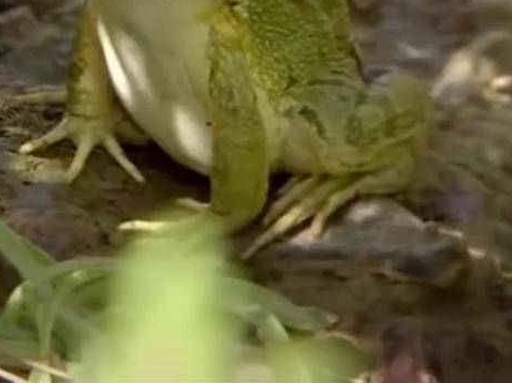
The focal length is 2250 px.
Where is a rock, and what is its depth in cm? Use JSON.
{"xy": [384, 244], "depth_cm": 37.2}
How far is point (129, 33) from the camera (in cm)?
37.4
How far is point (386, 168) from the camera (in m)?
0.388
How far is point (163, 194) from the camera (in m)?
0.384
